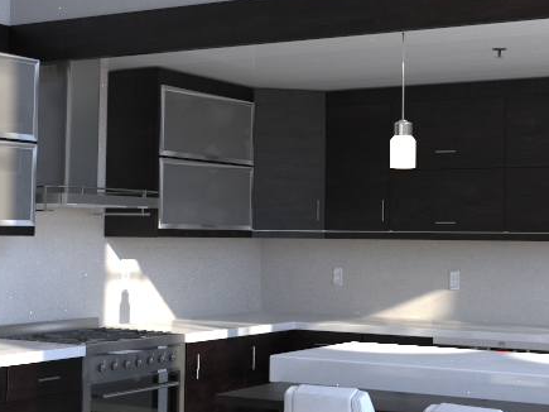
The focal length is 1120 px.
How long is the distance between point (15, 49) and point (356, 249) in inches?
103

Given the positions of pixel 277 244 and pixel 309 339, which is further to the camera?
pixel 277 244

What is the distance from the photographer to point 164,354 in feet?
18.0

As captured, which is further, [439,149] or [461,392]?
[439,149]

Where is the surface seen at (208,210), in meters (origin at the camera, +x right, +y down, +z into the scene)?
(-0.37, 0.02, 6.38)

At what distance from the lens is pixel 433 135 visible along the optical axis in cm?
648

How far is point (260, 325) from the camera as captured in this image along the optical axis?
6.25 meters

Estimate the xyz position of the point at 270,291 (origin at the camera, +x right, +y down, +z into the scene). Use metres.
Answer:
(-0.02, 0.56, 7.44)

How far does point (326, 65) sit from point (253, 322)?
1564mm

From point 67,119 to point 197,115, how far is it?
3.21 feet

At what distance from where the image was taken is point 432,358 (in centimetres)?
393

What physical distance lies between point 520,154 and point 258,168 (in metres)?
1.59

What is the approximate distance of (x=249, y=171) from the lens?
672cm

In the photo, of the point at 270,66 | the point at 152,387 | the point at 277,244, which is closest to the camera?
the point at 152,387

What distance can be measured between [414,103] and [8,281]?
2538mm

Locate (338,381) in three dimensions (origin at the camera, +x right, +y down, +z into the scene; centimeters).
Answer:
(22, 60, 385)

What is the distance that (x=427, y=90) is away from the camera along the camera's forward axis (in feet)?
21.4

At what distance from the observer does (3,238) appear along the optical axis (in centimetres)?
554

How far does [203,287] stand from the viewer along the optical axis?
6.95 meters

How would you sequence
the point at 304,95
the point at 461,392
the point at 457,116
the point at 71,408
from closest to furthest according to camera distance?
the point at 461,392 < the point at 71,408 < the point at 457,116 < the point at 304,95

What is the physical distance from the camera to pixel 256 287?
7.45 meters

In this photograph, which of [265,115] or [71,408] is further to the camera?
[265,115]

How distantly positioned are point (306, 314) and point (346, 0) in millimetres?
3085
